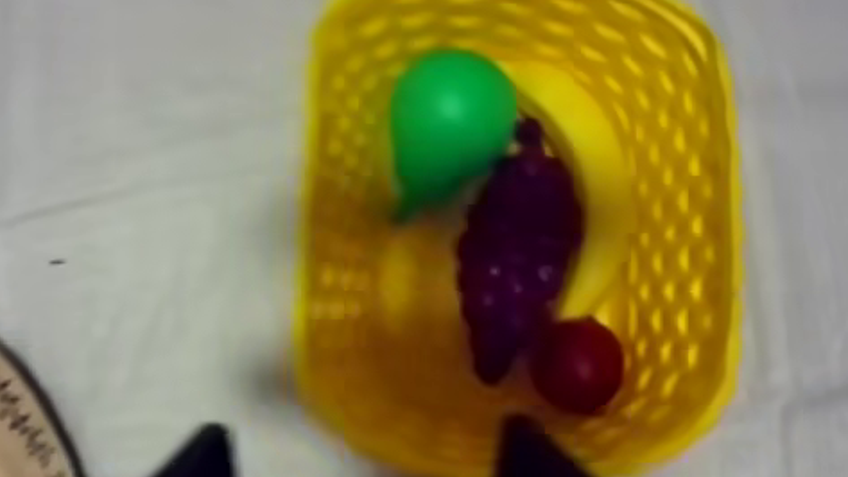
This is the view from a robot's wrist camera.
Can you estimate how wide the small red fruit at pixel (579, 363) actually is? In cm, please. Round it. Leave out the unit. 4
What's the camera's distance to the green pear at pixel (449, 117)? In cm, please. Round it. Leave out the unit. 30
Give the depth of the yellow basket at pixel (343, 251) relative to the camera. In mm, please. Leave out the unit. 301
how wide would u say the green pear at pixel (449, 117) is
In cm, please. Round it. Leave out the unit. 6
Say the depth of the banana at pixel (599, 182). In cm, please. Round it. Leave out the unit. 33
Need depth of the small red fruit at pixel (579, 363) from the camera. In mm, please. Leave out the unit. 321
